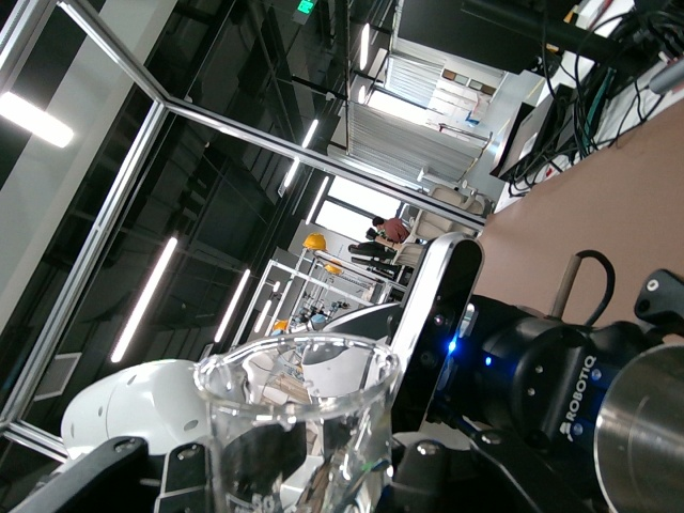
Tell me the distance from the viewpoint to the spot at (13, 259). Report lengths in millimetres. Just the number.
2292
How far into the scene is the spot at (624, 456), counting from the camera in millimetres? Just the number.
115
Find the depth of the spot at (88, 119). Report lengths in millimetres. Just the number.
2448
Is the camera more than 70 millimeters away from the spot at (325, 421)?
yes
How far is the spot at (597, 239) from me, looking through this camera in millimetres? Just the number.
599
How far off is the spot at (638, 172) from whoever took this picture in millimetres? Just the number.
566
How far into the scene is the spot at (589, 339), counting from the camera in millimetres? Just the number.
205
